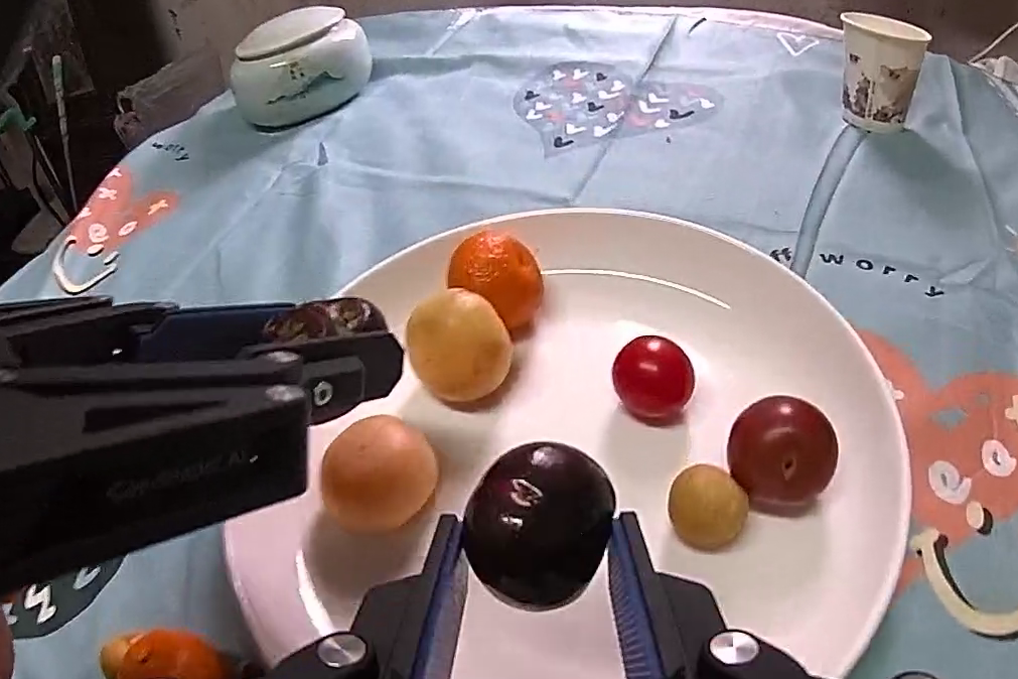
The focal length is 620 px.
Suppose the gripper picks items starting from the bottom of the frame and working up. Which of the red tomato near (x=650, y=375) or the dark plum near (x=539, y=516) does it pick first?
the dark plum

If a lamp at the camera lit two equally pale objects, which would get more light, the dark plum or the red tomato near (x=650, y=375)?
the dark plum

After rotating the frame by 180°, which direction from the paper cup, left or right, would you look to find the red tomato near (x=650, y=375)?
right

Poking the paper cup so it drifts toward the dark plum: right or left side, as the camera sees it?
right

In a coordinate system for this image where y increases upward, would the dark plum get a higher y value than the paper cup?
no

